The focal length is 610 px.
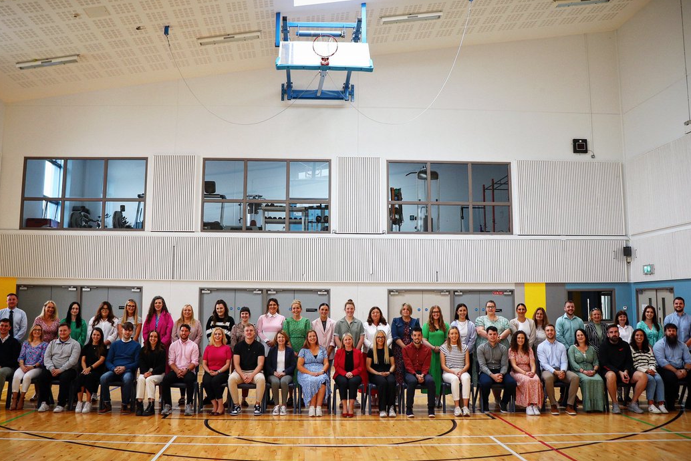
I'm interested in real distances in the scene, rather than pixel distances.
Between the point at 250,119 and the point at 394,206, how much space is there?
3930 millimetres

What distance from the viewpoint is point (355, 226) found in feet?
45.7

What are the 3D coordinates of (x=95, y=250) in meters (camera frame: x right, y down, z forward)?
(-5.61, 0.46, 13.57)

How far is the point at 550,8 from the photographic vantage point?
1322 cm

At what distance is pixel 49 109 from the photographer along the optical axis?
13.9m

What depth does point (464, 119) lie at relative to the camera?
1439 centimetres

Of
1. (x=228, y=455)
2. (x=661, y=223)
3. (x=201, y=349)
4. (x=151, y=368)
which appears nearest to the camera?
(x=228, y=455)

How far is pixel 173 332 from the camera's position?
8.88 m

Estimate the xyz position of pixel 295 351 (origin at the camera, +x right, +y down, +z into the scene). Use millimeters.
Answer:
(-742, 1801, 9082)

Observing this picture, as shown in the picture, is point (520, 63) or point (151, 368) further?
point (520, 63)

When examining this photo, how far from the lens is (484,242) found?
46.3 ft

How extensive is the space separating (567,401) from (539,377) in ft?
1.88

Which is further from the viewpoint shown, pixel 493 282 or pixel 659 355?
pixel 493 282

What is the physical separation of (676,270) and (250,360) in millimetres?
9292

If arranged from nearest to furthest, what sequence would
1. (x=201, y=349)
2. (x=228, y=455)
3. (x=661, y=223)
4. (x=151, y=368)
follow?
1. (x=228, y=455)
2. (x=151, y=368)
3. (x=201, y=349)
4. (x=661, y=223)

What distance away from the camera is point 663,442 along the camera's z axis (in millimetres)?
6786

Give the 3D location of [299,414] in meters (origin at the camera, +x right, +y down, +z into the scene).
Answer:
(-0.63, 2.48, 8.27)

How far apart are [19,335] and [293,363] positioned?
4.15 metres

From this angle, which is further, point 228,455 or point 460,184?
point 460,184

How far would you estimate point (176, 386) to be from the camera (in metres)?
8.17

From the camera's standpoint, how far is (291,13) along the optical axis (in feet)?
39.7

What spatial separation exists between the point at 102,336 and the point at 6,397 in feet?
6.22

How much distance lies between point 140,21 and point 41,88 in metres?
3.58
